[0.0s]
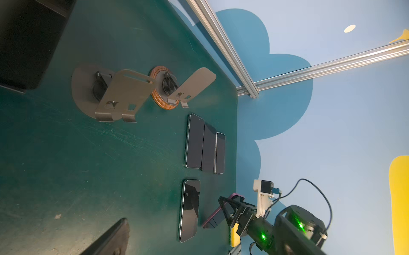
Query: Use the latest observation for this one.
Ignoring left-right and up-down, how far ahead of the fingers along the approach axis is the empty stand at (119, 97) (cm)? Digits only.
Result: 12.8
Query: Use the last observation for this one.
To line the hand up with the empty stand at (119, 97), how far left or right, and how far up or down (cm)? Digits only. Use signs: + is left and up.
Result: [10.3, 5.2]
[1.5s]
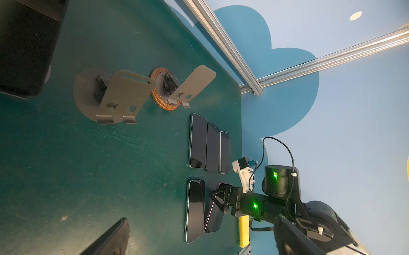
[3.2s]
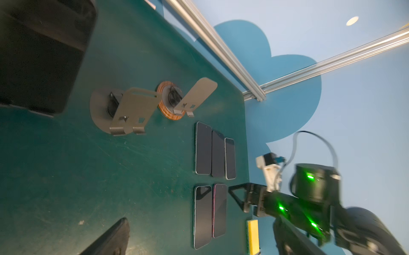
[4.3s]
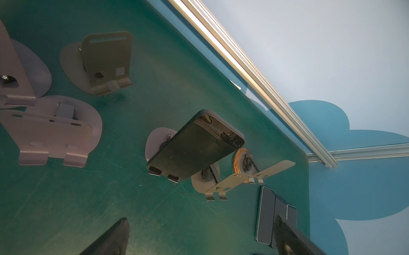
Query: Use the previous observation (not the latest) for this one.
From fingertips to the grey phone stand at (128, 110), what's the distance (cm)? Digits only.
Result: 17.9
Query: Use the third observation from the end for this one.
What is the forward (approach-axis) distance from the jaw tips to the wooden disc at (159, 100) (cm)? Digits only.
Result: 26.0
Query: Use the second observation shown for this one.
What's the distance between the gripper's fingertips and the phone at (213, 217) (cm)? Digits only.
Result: 38.9
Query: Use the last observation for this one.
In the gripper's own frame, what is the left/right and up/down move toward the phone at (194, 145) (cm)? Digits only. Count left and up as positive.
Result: [0.7, 0.4]
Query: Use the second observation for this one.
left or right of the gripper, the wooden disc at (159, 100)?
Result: left
